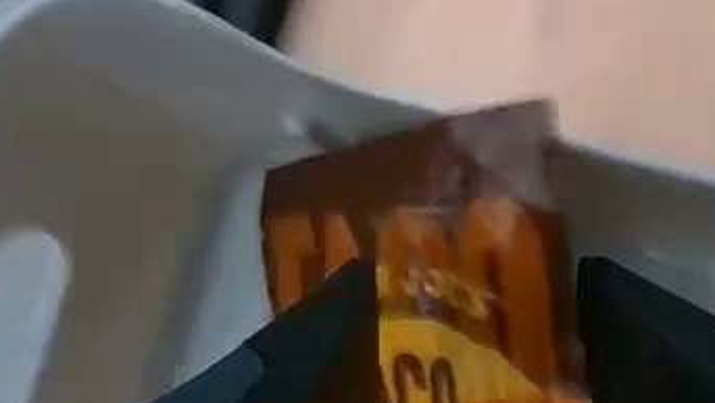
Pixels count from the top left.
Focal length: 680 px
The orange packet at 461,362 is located 1.1 centimetres from the end effector's fingertips.
